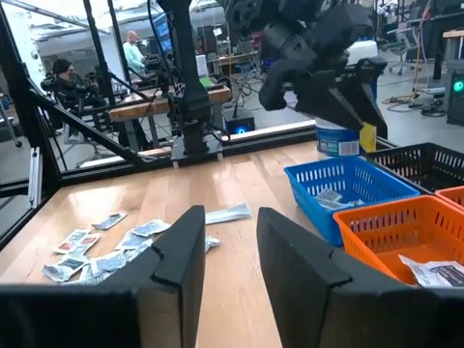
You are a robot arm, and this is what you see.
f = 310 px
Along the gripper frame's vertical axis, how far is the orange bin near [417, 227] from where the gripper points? It's 12.9 cm down in the gripper's frame.
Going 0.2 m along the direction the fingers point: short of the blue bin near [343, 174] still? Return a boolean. True
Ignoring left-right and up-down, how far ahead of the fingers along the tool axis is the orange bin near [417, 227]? 22.4 cm along the approach axis.
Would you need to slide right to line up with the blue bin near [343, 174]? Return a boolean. True
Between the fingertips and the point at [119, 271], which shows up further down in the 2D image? The point at [119, 271] is further down in the 2D image.
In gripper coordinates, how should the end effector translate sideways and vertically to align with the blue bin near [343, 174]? Move the gripper 21.3 cm right and 11.9 cm down.
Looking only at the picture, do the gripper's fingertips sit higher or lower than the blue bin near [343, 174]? The gripper's fingertips are lower in the picture.
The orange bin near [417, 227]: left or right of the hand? Right for the orange bin near [417, 227].
